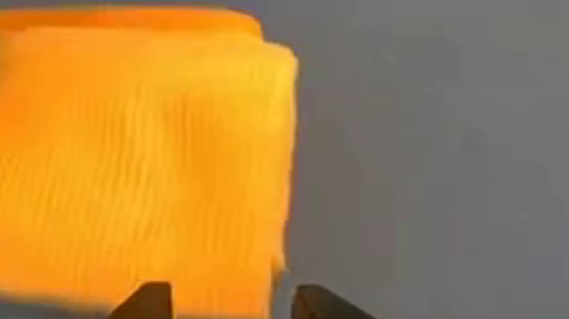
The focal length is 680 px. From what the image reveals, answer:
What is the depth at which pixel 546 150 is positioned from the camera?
181mm

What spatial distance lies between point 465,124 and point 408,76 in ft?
0.06

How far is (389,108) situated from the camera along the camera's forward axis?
18.5 cm

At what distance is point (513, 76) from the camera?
0.19m

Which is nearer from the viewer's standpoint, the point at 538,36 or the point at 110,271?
the point at 110,271

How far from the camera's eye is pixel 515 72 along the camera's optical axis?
188 mm

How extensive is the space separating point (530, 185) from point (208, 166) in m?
0.08

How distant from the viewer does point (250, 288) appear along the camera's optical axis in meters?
0.14

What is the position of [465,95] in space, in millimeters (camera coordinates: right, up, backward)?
(45, 16, -186)

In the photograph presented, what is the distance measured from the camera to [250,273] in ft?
0.47

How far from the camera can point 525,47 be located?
190 mm

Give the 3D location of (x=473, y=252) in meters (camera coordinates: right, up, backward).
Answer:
(0.043, -0.022, -0.169)

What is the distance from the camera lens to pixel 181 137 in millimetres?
149

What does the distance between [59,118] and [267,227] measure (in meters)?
0.05

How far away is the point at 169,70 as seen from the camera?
0.15 meters

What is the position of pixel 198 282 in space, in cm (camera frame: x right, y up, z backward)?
(-1.8, -2.6, -14.1)

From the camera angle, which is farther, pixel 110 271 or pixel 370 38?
pixel 370 38

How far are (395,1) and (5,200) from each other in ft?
0.38

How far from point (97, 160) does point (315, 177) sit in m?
0.06
